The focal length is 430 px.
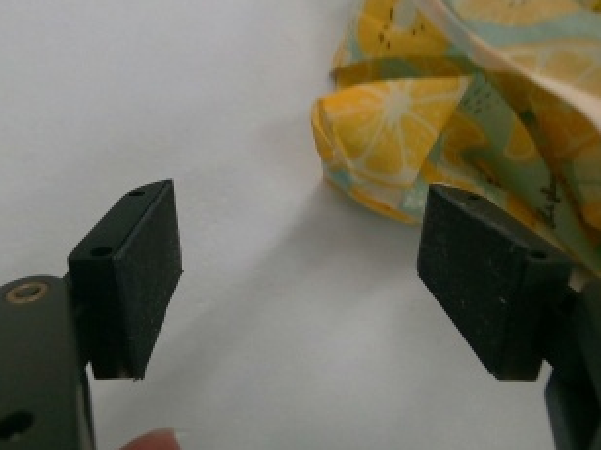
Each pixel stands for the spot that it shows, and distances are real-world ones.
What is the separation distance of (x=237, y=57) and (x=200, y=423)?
158 millimetres

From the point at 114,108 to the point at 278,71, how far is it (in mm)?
77

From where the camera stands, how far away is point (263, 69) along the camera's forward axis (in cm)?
19.9

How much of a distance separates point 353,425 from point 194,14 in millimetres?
197

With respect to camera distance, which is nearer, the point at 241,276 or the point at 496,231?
the point at 496,231

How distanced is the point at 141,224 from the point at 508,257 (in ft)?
0.23

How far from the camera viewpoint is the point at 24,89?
0.17 m

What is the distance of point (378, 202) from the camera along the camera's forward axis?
13.8 centimetres

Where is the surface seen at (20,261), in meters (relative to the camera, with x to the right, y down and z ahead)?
(-0.099, 0.013, 0.143)

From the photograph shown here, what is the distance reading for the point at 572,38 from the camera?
0.393 feet

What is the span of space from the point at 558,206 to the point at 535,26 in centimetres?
6.0

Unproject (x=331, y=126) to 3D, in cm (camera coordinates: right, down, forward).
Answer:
(0.9, -2.8, 12.3)

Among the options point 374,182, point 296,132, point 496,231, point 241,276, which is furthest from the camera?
point 296,132

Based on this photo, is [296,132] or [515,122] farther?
[296,132]

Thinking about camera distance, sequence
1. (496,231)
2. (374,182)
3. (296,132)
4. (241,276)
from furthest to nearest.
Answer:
(296,132) → (241,276) → (374,182) → (496,231)

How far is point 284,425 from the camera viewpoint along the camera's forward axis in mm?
133

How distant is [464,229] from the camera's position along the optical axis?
93 millimetres

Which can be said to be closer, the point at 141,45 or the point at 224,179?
the point at 224,179

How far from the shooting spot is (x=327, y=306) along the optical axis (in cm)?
15.2

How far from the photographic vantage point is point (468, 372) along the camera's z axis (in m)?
0.15

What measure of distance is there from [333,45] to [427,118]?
4.23 inches

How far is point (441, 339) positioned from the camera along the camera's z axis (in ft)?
0.50

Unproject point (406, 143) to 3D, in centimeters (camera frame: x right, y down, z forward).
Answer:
(3.1, -2.4, 12.6)
